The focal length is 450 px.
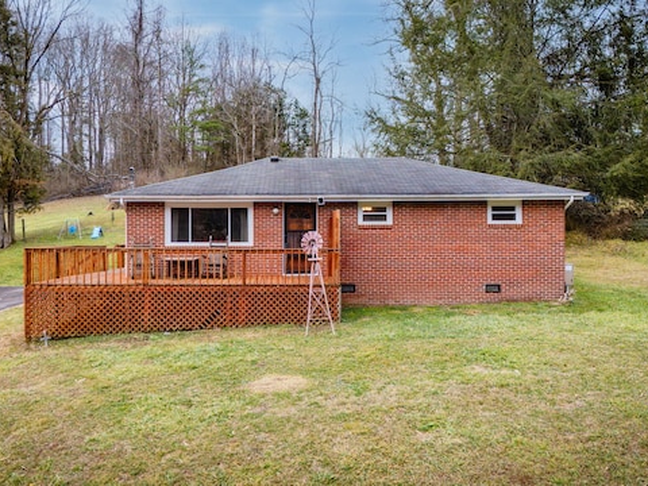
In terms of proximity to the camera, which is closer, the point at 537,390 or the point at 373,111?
the point at 537,390

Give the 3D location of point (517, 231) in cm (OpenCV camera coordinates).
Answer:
(474, -28, 1146)

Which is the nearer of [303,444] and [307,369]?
[303,444]

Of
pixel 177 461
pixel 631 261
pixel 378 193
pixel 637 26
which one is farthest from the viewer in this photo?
pixel 637 26

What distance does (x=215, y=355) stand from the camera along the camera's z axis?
728 cm

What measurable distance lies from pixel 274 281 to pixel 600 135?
17.5m

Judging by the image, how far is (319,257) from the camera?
32.5 feet

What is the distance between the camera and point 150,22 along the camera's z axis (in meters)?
32.3

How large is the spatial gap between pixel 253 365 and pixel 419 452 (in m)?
3.19

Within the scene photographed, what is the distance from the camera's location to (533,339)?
26.0 feet

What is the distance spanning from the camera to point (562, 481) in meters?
3.90

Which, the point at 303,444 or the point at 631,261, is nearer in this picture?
the point at 303,444

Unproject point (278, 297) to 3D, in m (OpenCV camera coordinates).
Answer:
(-0.95, 1.13, 9.37)

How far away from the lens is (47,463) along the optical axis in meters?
4.22

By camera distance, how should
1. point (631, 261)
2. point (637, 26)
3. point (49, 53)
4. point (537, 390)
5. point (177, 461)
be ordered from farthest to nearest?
point (49, 53) → point (637, 26) → point (631, 261) → point (537, 390) → point (177, 461)

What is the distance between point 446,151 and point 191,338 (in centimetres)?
1762

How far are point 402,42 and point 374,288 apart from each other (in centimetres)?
1680

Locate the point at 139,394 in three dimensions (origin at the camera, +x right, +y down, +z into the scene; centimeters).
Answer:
(-239, 196, 574)

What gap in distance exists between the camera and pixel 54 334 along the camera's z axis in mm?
8584

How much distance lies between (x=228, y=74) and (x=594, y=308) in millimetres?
29671

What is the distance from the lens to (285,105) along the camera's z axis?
33.2 metres

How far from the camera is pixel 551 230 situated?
11482 mm

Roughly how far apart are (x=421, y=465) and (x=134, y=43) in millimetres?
36188
